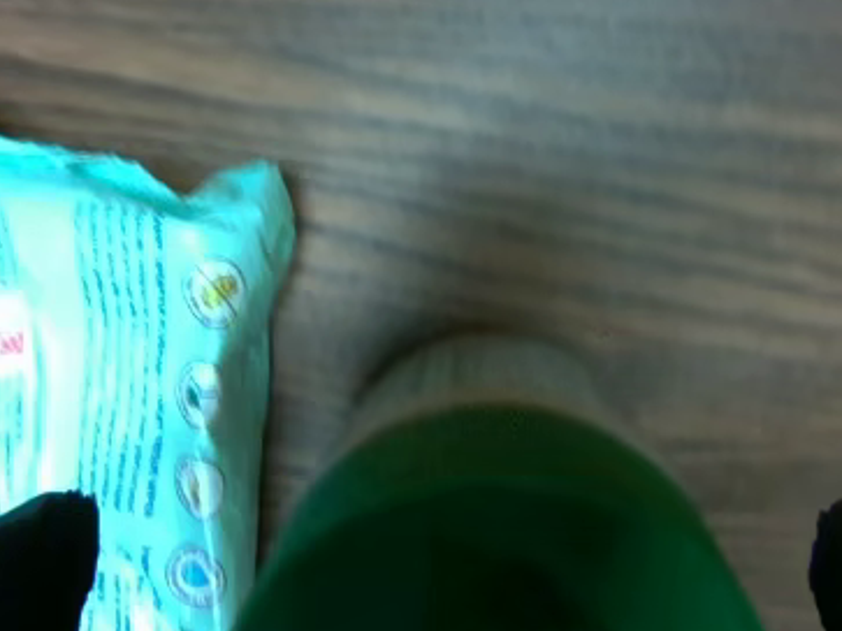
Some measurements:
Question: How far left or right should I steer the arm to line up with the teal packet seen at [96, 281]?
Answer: left by 6.7 cm

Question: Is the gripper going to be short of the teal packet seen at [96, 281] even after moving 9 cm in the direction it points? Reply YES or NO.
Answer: NO

